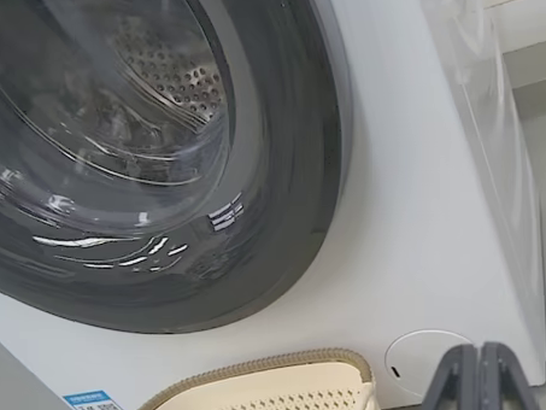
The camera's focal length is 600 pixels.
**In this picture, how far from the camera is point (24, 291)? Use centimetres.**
61.1 cm

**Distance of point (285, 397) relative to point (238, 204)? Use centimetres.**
23.4 cm

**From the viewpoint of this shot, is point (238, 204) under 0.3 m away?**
no

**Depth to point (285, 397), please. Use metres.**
0.609 m

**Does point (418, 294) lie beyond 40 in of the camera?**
no

